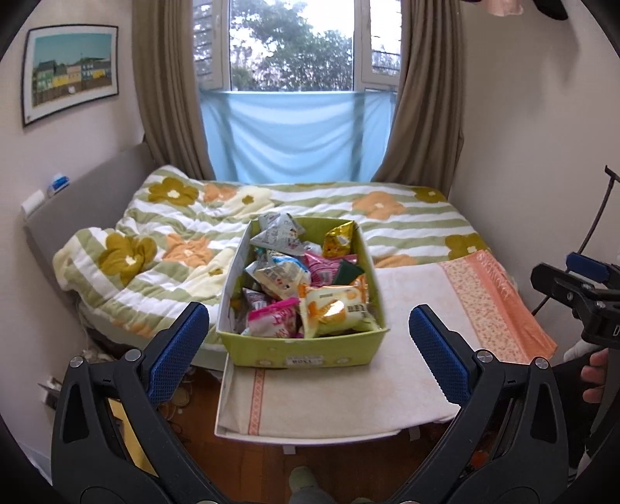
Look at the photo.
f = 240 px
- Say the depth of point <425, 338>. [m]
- 0.095 m
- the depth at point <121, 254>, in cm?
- 78.2 cm
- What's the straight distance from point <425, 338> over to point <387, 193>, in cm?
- 140.8 cm
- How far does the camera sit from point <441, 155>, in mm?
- 1417 mm
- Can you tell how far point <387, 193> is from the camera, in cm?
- 139.7 cm
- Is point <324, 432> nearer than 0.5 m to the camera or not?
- yep
